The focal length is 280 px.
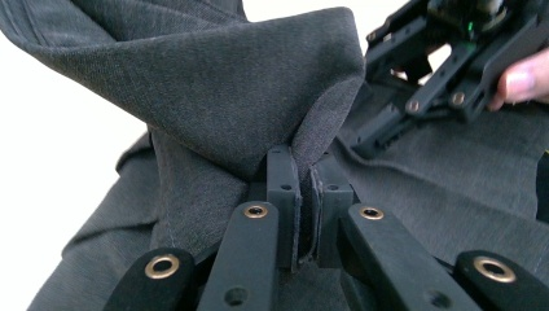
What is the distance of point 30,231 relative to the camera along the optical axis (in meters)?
0.152

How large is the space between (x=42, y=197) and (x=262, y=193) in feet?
0.499

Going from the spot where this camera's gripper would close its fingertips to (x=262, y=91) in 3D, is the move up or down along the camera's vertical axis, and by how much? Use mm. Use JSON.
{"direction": "up", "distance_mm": 33}

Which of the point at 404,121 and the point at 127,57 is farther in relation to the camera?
the point at 404,121

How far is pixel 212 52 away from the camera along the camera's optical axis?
0.103 metres

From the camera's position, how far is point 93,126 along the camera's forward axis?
198 millimetres

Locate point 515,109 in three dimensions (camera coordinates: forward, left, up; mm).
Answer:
(209, -181, 35)

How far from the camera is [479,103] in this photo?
17.0 centimetres

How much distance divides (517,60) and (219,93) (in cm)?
17.8

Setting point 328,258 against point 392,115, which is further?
point 392,115

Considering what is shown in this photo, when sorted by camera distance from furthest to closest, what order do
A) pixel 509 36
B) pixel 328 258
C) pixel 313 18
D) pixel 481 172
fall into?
1. pixel 481 172
2. pixel 509 36
3. pixel 313 18
4. pixel 328 258

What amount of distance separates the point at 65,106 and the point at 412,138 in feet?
0.858

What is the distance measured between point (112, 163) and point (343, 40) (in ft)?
0.537

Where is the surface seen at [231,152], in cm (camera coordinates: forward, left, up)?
(12.2, 1.9, 0.2)

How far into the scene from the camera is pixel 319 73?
11.1cm

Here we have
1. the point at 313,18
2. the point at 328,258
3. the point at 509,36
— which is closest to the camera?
the point at 328,258

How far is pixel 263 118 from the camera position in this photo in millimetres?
119

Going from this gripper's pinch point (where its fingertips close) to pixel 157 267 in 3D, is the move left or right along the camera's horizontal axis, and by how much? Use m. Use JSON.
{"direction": "left", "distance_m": 0.035}

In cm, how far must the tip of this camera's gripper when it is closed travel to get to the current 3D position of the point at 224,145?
3.4

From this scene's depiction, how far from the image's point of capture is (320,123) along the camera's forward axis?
112 millimetres

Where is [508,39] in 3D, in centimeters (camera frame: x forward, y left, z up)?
(16.1, -13.5, 6.7)

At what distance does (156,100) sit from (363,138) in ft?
0.440

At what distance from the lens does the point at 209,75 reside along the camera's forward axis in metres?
0.106

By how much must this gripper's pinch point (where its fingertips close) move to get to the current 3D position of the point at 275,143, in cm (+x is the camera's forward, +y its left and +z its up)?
(1.3, 0.9, 1.3)

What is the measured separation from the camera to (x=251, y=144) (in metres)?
0.123

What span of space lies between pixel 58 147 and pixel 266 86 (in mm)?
158

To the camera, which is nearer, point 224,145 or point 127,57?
point 127,57
